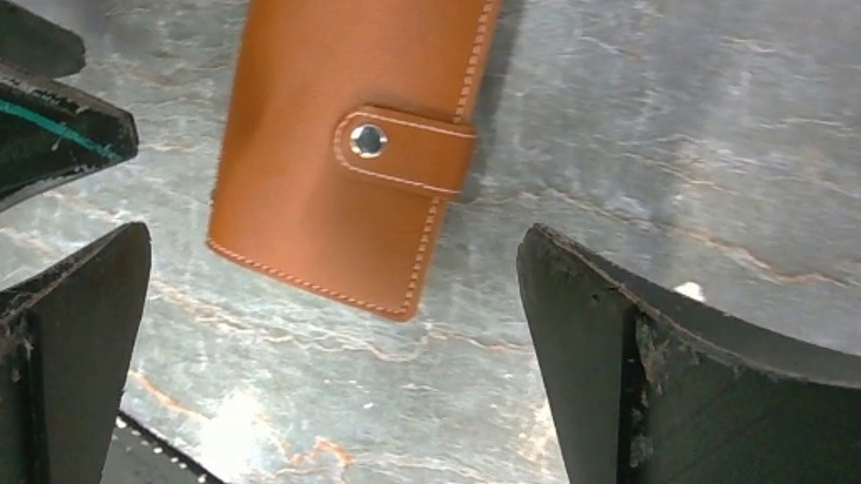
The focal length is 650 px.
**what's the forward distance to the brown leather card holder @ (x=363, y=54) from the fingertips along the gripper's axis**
Close to 6.5 cm.

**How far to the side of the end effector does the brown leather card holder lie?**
Maybe 1.0 cm right.

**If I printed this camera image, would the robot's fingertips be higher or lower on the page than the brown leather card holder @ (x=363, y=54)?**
In the camera image, the robot's fingertips appear lower than the brown leather card holder @ (x=363, y=54).

